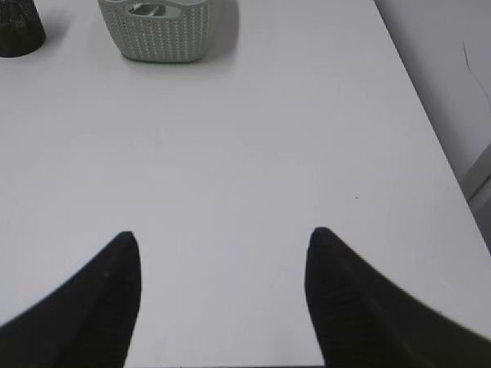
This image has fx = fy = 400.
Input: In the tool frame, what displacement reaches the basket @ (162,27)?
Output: left 6.7 centimeters, up 3.7 centimeters, forward 41.0 centimeters
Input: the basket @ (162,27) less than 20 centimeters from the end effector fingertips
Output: no
